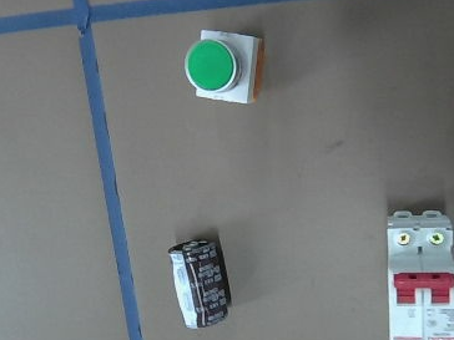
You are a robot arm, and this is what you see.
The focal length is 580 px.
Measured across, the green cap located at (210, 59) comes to 2.6 cm.
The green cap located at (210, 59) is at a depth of 29.4 cm.
